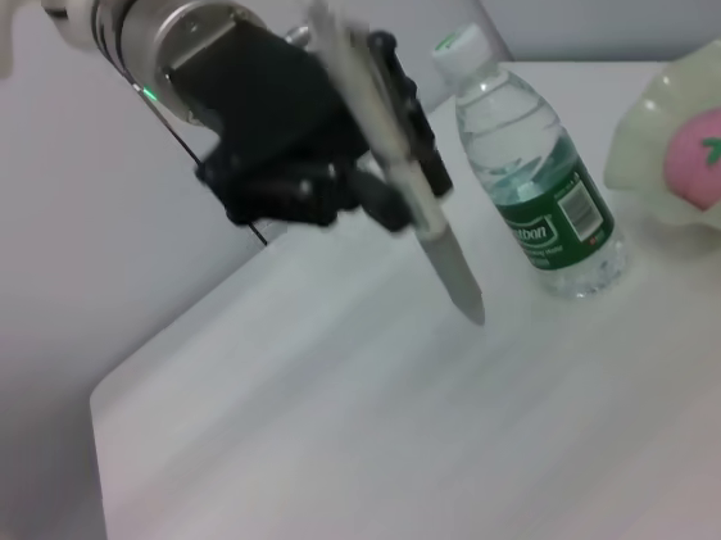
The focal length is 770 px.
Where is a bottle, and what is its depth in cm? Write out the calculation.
Position in the image: (526, 162)
Edges: (452, 35), (600, 289)
Size in the image = sqrt((600 - 452)^2 + (289 - 35)^2) = 294 px
Physical size ≈ 18.1 cm
Distance from the camera = focal length * physical size / size in the image = 770 * 18.1 / 294 = 47.4 cm
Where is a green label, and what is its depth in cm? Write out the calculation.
Position in the image: (566, 225)
Edges: (520, 245), (600, 198)
Size in the image = sqrt((600 - 520)^2 + (245 - 198)^2) = 93 px
Physical size ≈ 5.5 cm
Distance from the camera = focal length * physical size / size in the image = 770 * 5.5 / 93 = 45.5 cm
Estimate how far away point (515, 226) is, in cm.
47.2
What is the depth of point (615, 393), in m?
0.413
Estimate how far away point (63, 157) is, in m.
0.785
